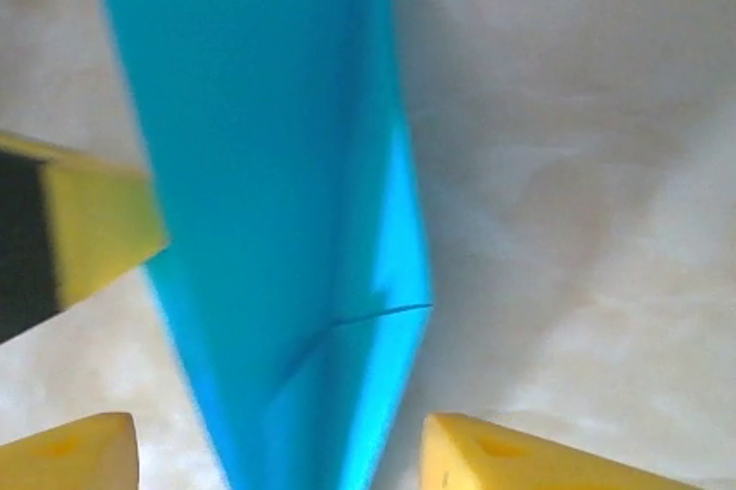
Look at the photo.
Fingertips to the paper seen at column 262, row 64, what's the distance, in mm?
97
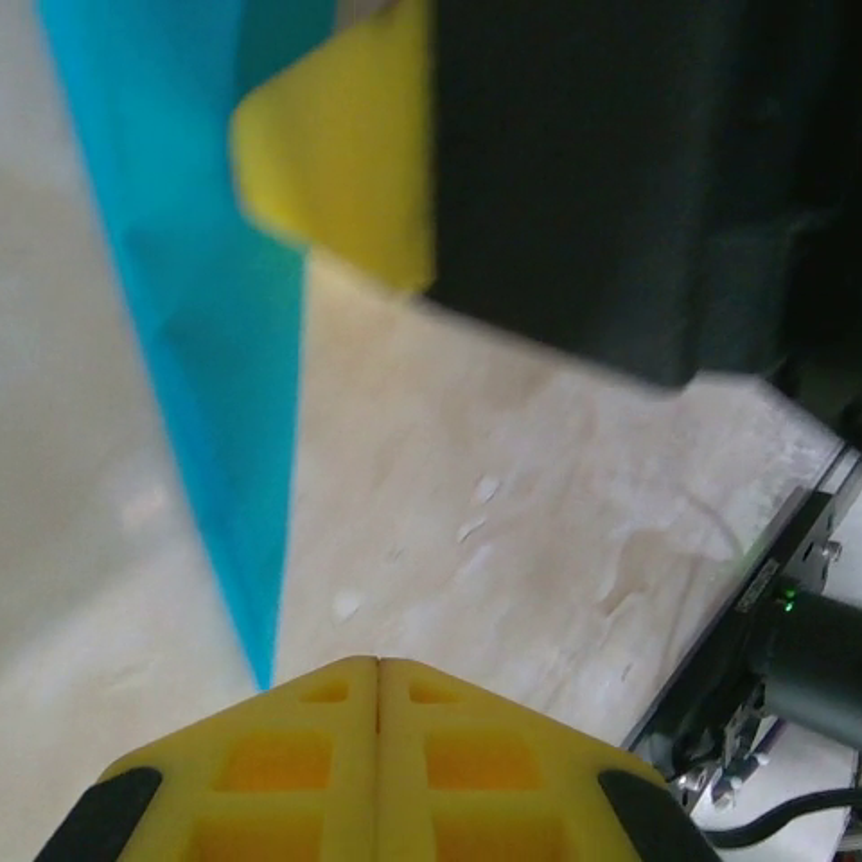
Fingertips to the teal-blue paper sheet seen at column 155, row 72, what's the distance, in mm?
90
